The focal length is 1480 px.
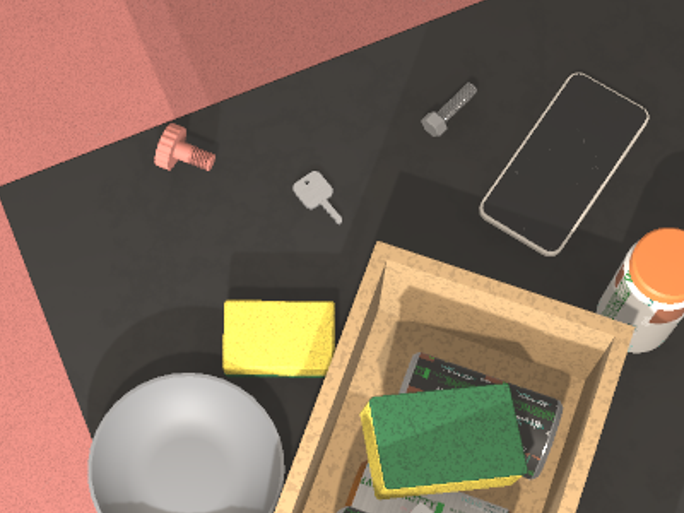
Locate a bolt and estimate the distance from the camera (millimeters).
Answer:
(180, 151), 1255 millimeters

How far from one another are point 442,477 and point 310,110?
38.3cm

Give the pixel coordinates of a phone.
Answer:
[563, 165]

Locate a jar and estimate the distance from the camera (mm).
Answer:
[657, 286], 1109 mm

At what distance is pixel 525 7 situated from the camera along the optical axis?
1.342m

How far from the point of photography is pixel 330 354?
1.193 metres

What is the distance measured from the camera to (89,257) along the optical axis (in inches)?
49.04

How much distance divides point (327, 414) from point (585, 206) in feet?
1.063

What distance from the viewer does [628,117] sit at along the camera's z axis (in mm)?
1297

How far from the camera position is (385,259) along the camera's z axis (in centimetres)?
112.4

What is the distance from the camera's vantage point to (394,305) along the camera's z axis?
1.210 meters

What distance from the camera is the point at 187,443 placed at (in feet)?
3.890

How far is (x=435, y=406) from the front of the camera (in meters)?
1.089

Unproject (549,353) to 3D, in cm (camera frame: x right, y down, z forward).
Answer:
(16.4, 7.7, 118.7)

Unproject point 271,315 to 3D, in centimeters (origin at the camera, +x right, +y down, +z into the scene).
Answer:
(-5.8, 4.8, 120.4)
